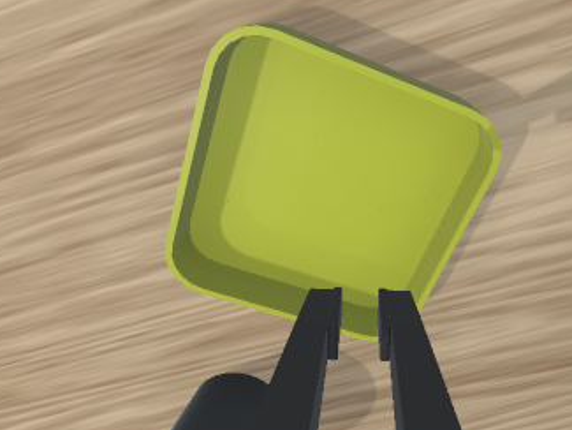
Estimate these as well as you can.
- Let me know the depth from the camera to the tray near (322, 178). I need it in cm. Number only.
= 23.4
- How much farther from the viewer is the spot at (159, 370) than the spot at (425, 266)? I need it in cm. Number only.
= 8.3
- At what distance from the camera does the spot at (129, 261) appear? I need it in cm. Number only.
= 28.1
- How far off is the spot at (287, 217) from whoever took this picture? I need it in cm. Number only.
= 24.8
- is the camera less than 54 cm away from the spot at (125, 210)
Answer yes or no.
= yes
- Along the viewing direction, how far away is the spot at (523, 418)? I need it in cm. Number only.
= 29.6
